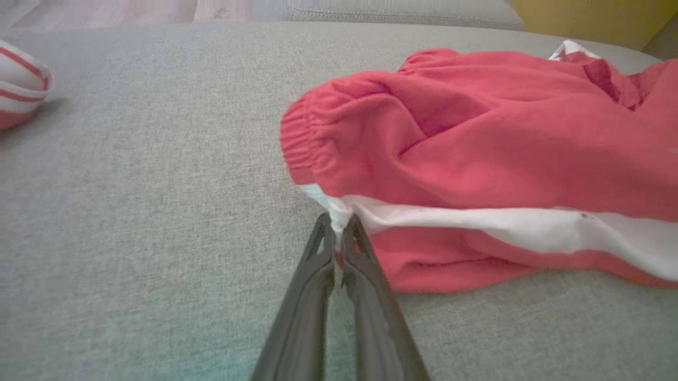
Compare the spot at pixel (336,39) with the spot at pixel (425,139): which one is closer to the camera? The spot at pixel (425,139)
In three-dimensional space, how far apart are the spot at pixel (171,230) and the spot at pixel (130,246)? 1.7 centimetres
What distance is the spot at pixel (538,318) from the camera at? 11.2 centimetres
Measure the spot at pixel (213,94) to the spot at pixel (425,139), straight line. 14.4 centimetres
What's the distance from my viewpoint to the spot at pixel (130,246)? 10.8 centimetres
